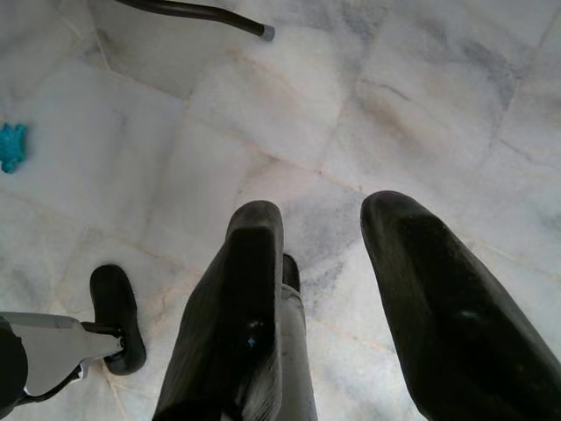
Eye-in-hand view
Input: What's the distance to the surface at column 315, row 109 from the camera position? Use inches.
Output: 26.6 inches
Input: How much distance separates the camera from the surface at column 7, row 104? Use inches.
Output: 26.7 inches
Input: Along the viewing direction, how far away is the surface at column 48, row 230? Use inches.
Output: 26.0 inches
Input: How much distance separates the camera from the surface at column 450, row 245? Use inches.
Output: 2.7 inches
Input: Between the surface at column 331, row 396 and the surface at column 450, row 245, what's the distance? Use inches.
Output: 26.0 inches
